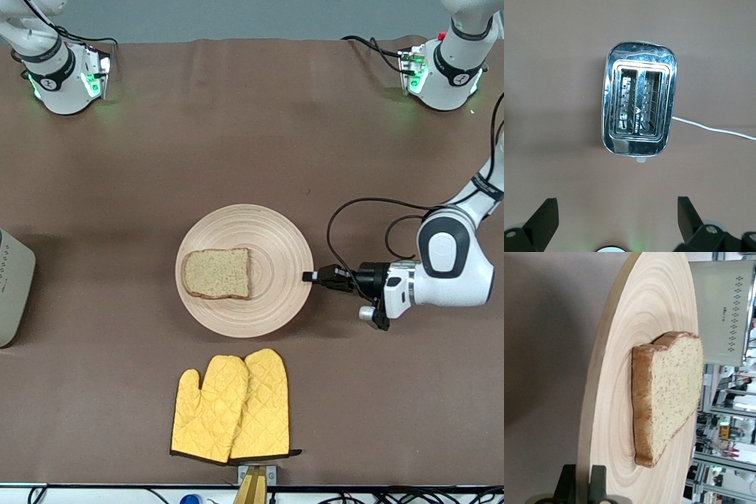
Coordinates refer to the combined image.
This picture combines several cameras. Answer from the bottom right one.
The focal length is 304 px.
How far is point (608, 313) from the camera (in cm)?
16.2
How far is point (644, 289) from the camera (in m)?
0.226
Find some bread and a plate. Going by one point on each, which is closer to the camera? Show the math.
Bread: pixel (666, 395), depth ≈ 27.5 cm
Plate: pixel (619, 385), depth ≈ 22.7 cm
Comparison: 22.7 < 27.5
Closer to the camera: plate
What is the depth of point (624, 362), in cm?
23.1
